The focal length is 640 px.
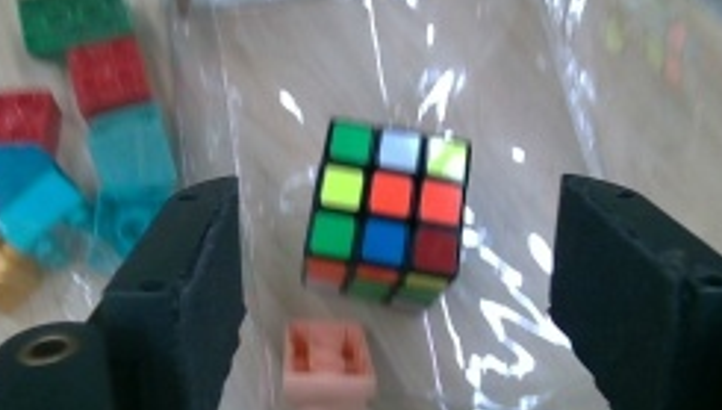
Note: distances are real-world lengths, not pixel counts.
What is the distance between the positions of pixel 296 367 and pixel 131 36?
0.551 feet

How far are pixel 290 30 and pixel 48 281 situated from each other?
16.5 cm

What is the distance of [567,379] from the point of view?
0.932 feet

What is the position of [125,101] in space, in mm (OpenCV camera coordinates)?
(-106, -46, 282)

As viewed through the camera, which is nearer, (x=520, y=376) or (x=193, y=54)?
(x=520, y=376)

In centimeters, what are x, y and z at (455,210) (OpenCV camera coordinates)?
(3.5, 0.2, 24.0)

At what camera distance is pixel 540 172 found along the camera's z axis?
0.316 metres

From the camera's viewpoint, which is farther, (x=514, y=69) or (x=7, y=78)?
(x=514, y=69)

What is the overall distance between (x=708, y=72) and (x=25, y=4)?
35.0 centimetres

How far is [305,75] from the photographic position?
317 millimetres

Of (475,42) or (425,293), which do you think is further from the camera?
(475,42)

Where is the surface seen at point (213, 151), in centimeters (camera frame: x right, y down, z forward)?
(-6.9, -2.5, 29.8)

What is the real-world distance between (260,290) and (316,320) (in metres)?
0.027

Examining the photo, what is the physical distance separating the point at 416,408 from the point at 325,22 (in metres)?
0.193

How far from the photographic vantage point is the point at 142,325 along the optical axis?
2.70 inches

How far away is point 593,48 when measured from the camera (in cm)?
34.5

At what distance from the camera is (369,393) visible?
23.9 cm

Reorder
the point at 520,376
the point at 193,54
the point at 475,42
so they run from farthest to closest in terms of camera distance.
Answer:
the point at 475,42
the point at 193,54
the point at 520,376

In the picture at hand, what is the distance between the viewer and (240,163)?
297mm

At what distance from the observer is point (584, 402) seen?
0.923 ft

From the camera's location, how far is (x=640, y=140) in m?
0.330

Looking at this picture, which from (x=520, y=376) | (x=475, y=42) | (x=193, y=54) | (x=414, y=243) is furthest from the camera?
(x=475, y=42)

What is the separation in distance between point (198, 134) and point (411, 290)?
0.413 ft
